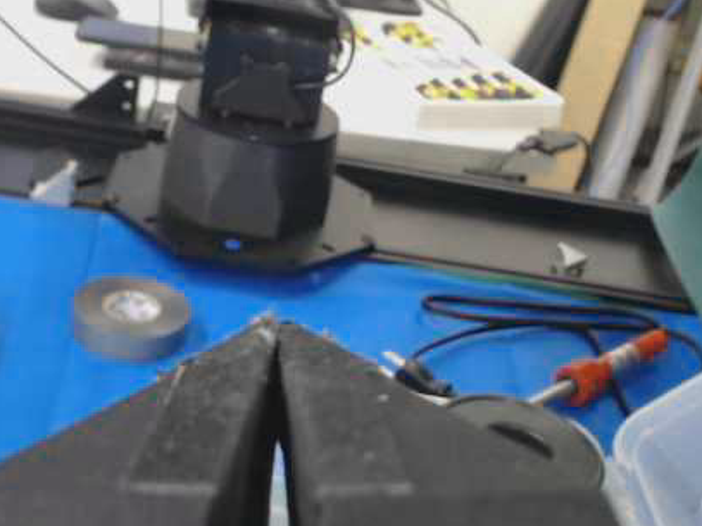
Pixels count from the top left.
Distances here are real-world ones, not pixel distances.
What's the distance between pixel 363,475 and pixel 282,6?
Answer: About 62.4 cm.
If you measured from the camera, would pixel 363,475 or pixel 323,30 be closer?
Answer: Pixel 363,475.
In this picture, how far from the camera is pixel 378,381?
Answer: About 12.8 cm.
